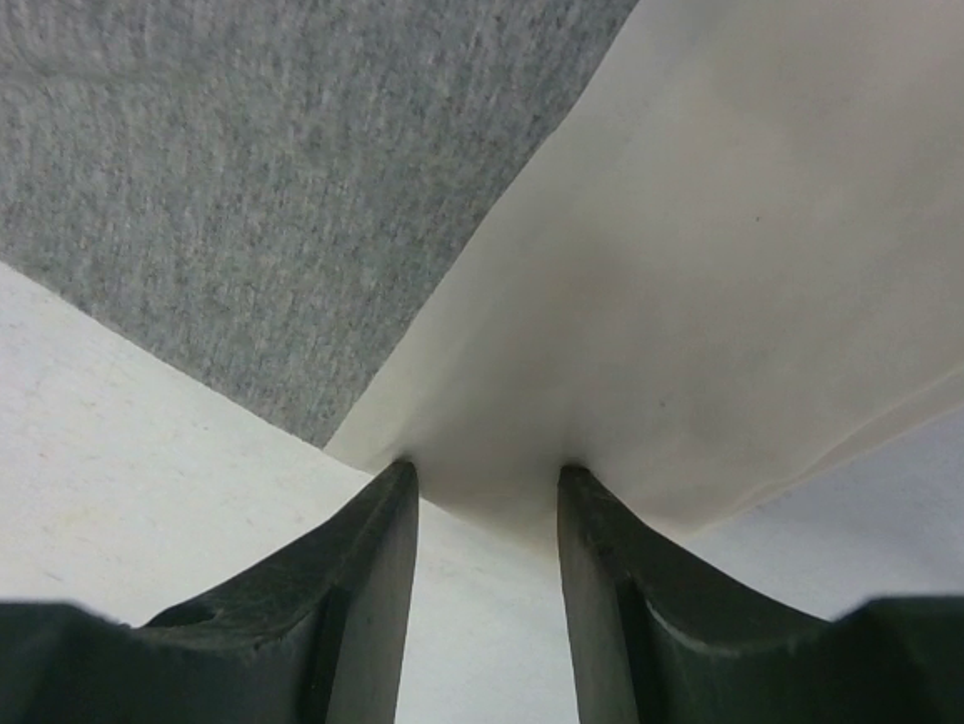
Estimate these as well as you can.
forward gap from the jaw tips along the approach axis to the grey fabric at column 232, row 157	0.7 in
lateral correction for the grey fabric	left
